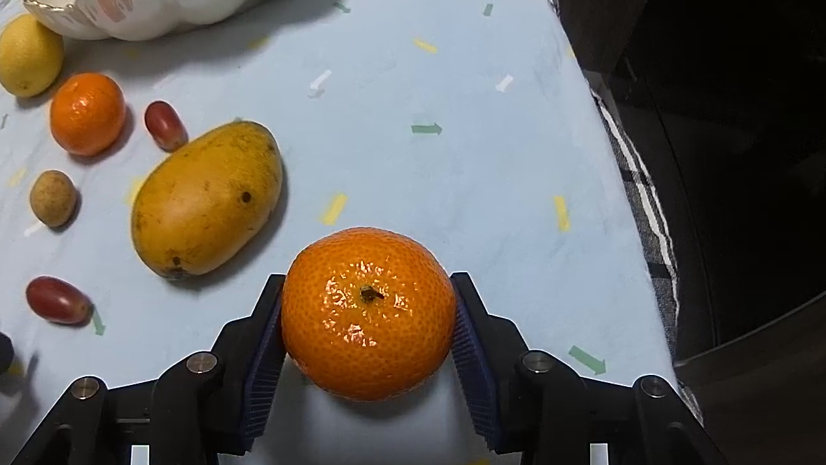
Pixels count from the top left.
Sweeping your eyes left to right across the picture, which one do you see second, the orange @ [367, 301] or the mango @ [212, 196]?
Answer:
the orange
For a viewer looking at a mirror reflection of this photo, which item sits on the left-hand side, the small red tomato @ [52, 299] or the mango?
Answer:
the mango
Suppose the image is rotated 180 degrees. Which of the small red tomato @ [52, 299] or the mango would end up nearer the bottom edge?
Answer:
the mango
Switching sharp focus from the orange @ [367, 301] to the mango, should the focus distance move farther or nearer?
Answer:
farther
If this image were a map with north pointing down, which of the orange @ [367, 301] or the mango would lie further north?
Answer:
the orange
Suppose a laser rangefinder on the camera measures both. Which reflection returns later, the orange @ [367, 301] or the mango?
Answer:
the mango
